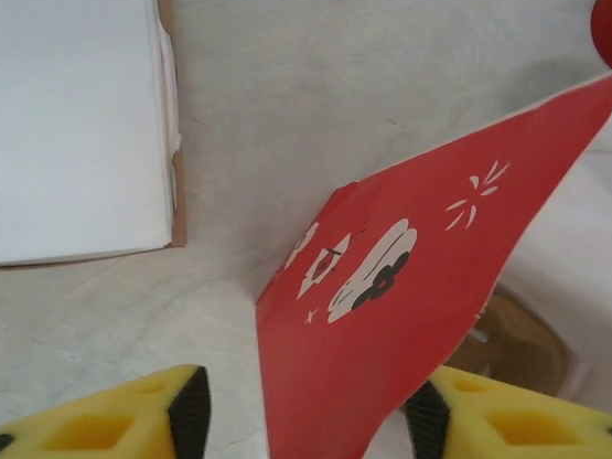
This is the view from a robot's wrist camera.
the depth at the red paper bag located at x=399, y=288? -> About 4.2 inches
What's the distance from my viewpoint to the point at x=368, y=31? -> About 13.5 inches
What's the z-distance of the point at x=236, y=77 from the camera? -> About 13.0 inches
